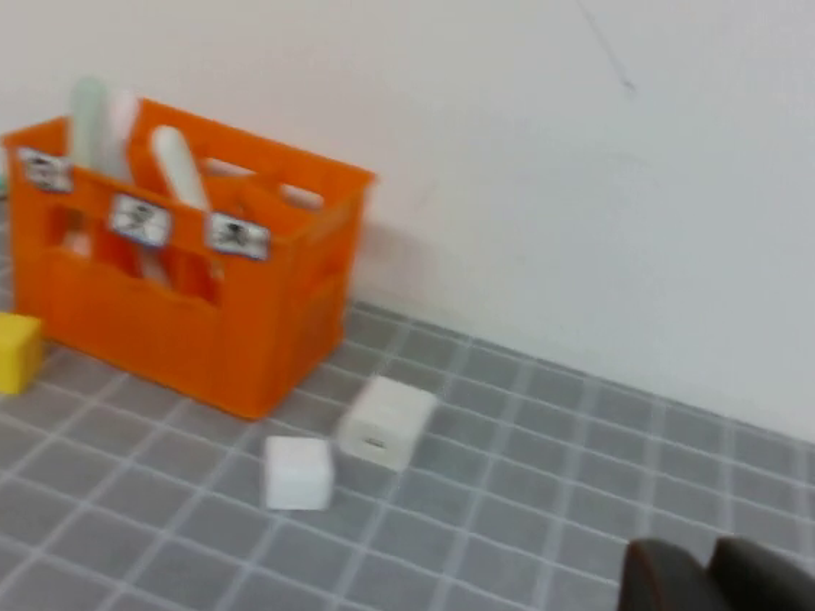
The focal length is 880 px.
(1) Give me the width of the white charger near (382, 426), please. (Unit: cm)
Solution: 4.5 cm
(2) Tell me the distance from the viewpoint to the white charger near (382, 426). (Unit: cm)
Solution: 52.9 cm
